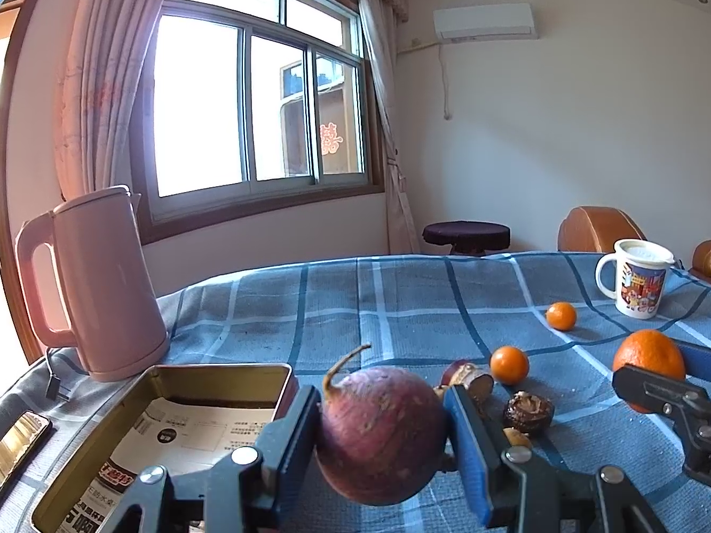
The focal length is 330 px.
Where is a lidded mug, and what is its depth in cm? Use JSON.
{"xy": [633, 277], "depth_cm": 34.8}
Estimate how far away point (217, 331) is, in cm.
38.8
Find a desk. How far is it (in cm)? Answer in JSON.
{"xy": [391, 296], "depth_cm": 42.3}
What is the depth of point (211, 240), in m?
1.160
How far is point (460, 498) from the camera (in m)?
0.169
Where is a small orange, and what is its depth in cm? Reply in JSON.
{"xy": [509, 364], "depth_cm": 26.3}
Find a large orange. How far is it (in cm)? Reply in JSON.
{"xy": [649, 365], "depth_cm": 11.8}
